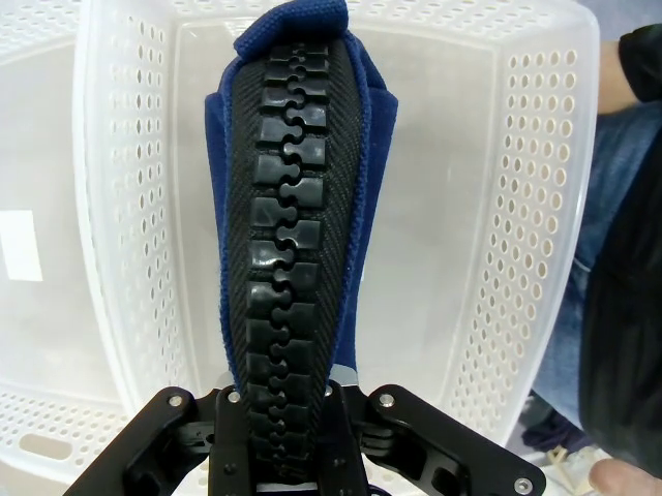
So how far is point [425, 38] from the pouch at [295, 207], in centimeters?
18.1 centimeters
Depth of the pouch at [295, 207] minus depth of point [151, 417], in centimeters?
-2.5 centimeters
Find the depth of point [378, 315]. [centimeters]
24.4 centimeters
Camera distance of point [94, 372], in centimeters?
28.0 centimeters
